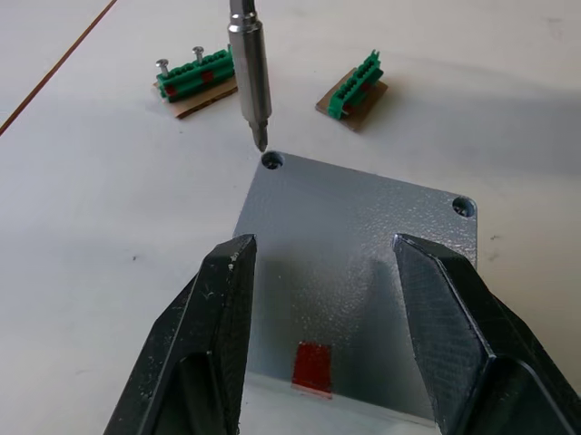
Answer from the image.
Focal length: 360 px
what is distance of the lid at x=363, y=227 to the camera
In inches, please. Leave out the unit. 4.3
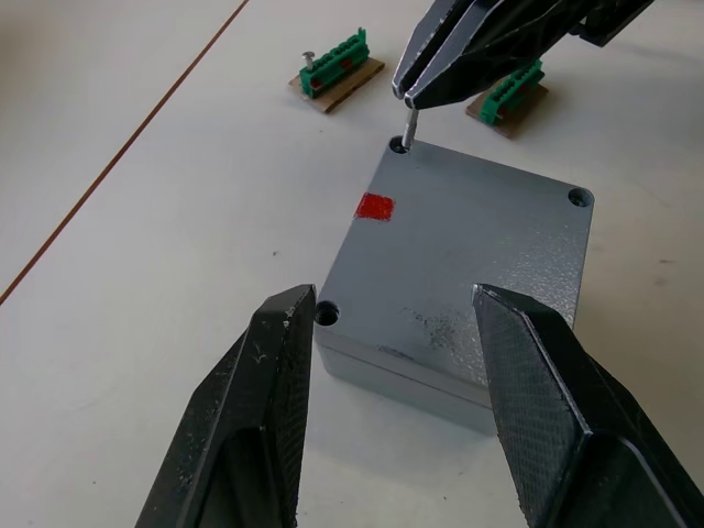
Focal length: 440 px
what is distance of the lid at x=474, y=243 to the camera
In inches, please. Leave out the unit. 5.3
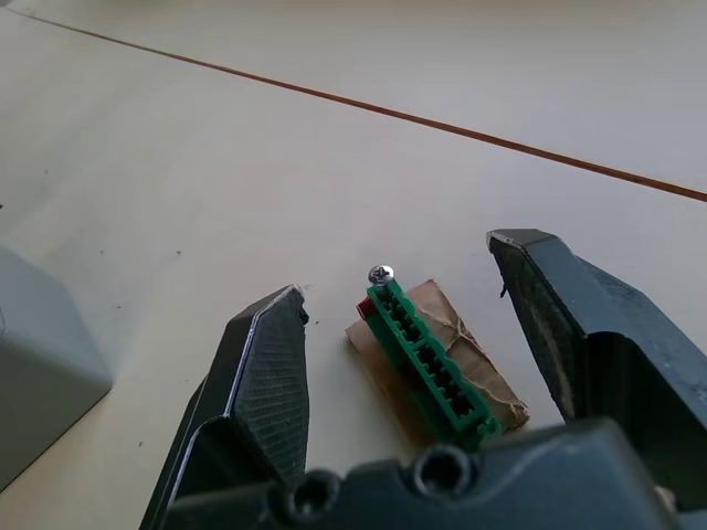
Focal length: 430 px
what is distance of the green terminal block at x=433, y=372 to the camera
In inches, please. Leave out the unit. 3.7
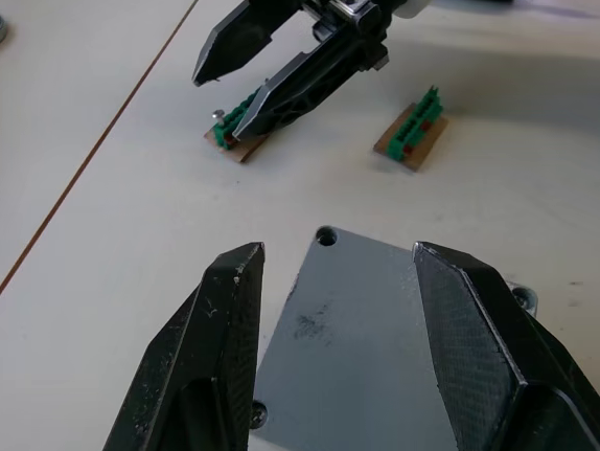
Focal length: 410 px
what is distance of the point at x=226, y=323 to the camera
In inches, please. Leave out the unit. 2.5
